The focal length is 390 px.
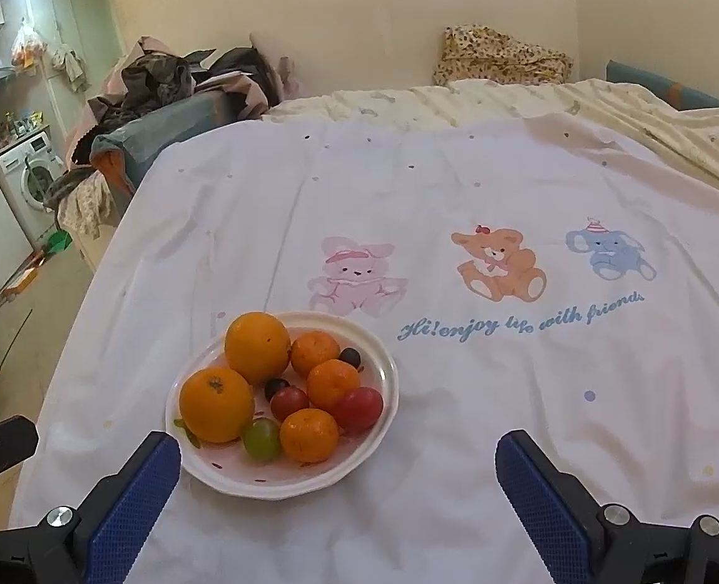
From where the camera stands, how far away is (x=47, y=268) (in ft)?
5.972

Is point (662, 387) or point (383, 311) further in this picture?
point (383, 311)

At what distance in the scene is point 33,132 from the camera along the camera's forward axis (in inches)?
74.60

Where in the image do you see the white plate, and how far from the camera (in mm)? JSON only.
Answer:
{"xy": [334, 466], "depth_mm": 253}

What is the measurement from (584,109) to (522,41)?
0.771m

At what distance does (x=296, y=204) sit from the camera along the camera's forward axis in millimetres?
570

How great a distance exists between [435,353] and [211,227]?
393mm

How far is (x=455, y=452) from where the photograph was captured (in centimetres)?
25.4

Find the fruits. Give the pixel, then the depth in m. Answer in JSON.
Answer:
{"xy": [285, 394], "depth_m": 0.296}

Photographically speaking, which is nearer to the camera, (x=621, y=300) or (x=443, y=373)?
(x=443, y=373)

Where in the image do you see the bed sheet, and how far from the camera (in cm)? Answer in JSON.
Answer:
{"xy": [541, 422], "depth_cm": 26.2}

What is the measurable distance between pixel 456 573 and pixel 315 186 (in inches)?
21.72

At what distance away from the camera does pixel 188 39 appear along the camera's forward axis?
1.299m

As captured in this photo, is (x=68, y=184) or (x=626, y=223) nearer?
(x=626, y=223)

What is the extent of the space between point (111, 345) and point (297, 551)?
0.287 m

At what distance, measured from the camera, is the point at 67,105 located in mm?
2110

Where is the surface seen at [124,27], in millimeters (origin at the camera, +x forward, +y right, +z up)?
(1238, -1057, 1278)

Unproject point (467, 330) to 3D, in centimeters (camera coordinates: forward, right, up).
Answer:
(35.0, 10.1, -3.5)

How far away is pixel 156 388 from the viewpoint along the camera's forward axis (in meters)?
0.320

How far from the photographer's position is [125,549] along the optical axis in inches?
2.47
